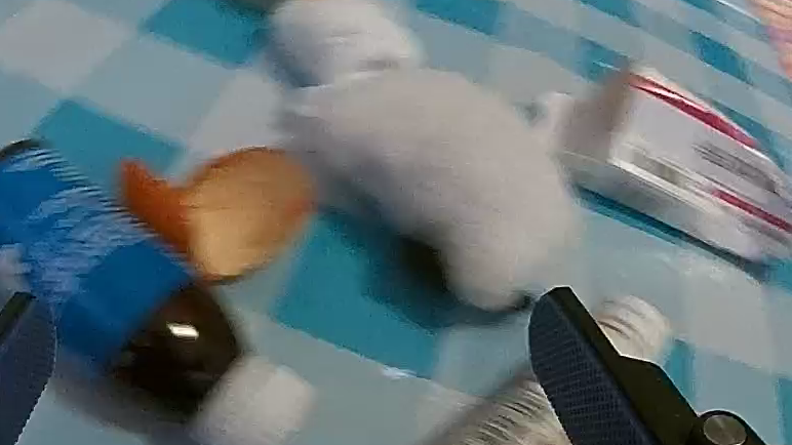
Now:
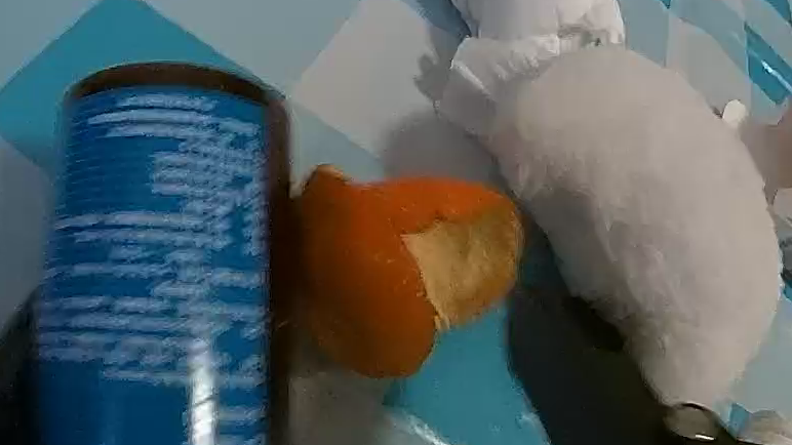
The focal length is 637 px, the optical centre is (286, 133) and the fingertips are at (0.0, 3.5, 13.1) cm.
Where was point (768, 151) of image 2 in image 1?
[579, 118]
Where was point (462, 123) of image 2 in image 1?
[310, 144]
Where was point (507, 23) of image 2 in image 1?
[328, 71]
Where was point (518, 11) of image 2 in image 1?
[333, 61]
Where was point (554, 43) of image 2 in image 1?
[363, 75]
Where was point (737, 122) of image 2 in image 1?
[565, 109]
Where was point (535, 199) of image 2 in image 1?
[353, 175]
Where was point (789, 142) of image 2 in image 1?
[600, 108]
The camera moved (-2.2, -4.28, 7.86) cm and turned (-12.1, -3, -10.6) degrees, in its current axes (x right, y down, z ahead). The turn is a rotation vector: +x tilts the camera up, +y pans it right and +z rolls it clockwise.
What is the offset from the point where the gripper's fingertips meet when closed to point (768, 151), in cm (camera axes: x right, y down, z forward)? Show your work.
Same point in image 1: (579, 118)
Lens distortion: too large to triangulate
Depth by eye ≈ 19.3 cm
Right of the camera ≈ 18.6 cm
Down from the camera ≈ 0.7 cm
From the fingertips = (right, down, depth) − fingertips = (18.6, 0.7, 19.3) − (0.0, 3.5, 13.1) = (18.6, -2.8, 6.2) cm
Would closing now pinch that exact spot? no
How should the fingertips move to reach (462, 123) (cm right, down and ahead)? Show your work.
Same point in image 1: (310, 144)
Lens distortion: small
Without the rotation = (310, 144) rotated by (12.1, 3, 10.6) degrees = (354, 16)
Disparity in x = 354 − 462 = -108 px
Pixels from centre = 354 − 286 = 68 px
Depth = (focal length × move right − pixels from centre × move ahead) ÷ disparity = (637 × (-2.2) − 68 × 7.86) ÷ (-108) = (-1401.4 − 534.48) ÷ (-108) = -1935.88 ÷ (-108) = 17.9 cm
Right of the camera ≈ 5.1 cm
Down from the camera ≈ -0.3 cm
From the fingertips = (right, down, depth) − fingertips = (5.1, -0.3, 17.9) − (0.0, 3.5, 13.1) = (5.1, -3.8, 4.8) cm
Would closing now pinch that exact spot? no
